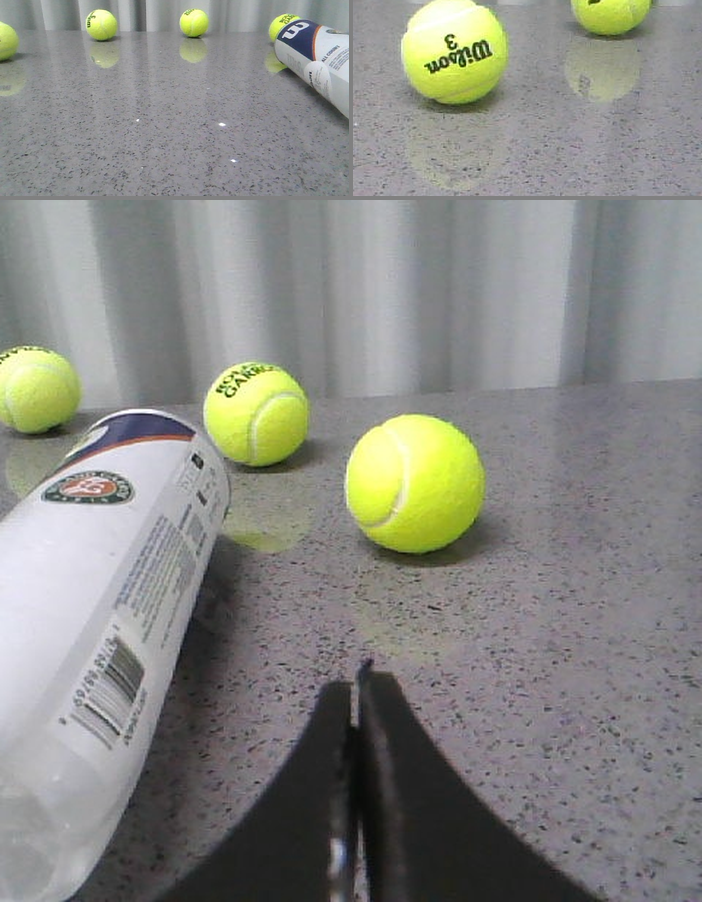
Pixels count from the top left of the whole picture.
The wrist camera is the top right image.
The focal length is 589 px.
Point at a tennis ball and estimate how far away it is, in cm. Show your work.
Position in the image: (452, 51)
Edges: (401, 50), (507, 50)
Apparent size = 507 - 401 = 106 px
Actual size ≈ 6.6 cm
Distance = focal length · actual size / apparent size = 589 · 6.6 / 106 = 36.7 cm
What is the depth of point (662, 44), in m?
0.51
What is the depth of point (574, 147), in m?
0.33
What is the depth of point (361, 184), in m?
0.29
